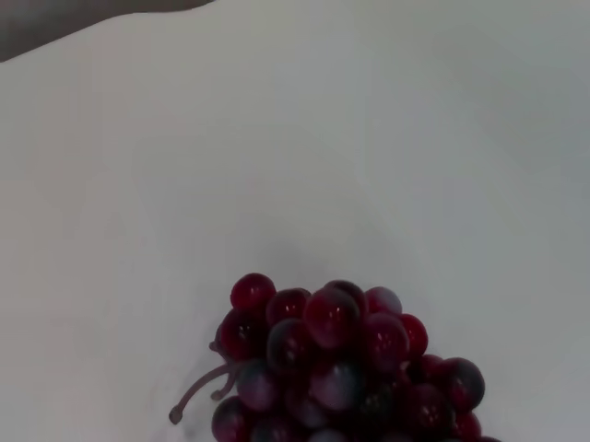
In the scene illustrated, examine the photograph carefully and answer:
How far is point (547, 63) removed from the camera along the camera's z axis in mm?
319

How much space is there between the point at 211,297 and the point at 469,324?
119mm

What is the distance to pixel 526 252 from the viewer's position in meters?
0.260

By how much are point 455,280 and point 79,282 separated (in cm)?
18.4

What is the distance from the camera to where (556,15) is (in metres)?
0.338

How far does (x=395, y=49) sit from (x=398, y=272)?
0.151 metres

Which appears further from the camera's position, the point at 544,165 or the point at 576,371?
the point at 544,165

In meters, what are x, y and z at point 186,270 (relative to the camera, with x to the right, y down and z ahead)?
(-0.051, 0.023, 0.280)

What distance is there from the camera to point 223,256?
28.1 cm

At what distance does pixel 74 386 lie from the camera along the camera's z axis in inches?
10.10

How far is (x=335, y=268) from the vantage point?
26.9cm

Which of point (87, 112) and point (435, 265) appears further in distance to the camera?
point (87, 112)

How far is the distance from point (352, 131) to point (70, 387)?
19.2cm

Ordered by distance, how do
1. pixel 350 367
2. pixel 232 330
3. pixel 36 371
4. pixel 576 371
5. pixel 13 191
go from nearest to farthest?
1. pixel 350 367
2. pixel 232 330
3. pixel 576 371
4. pixel 36 371
5. pixel 13 191

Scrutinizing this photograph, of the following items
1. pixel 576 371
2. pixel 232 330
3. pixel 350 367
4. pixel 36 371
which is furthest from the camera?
pixel 36 371

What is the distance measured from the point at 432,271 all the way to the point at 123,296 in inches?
5.88

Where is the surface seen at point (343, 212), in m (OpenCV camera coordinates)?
(0.028, -0.006, 0.285)

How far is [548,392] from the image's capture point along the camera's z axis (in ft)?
0.742

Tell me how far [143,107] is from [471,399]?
25.9cm

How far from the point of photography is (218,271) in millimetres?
277

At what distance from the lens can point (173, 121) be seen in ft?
1.104

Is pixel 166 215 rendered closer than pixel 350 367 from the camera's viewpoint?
No

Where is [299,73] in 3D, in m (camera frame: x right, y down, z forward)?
(0.006, -0.092, 0.343)
